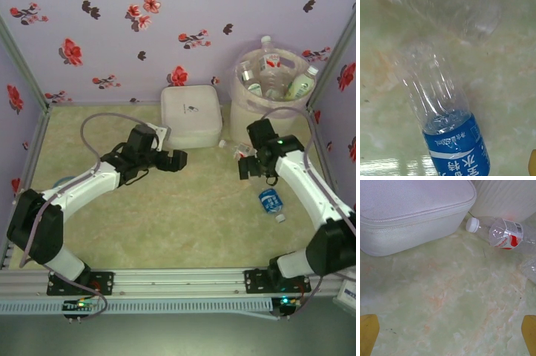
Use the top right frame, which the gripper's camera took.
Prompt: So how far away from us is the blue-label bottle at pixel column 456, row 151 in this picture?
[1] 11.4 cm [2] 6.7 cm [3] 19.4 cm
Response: [3]

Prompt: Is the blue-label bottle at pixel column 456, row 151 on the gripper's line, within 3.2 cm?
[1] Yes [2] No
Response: [2]

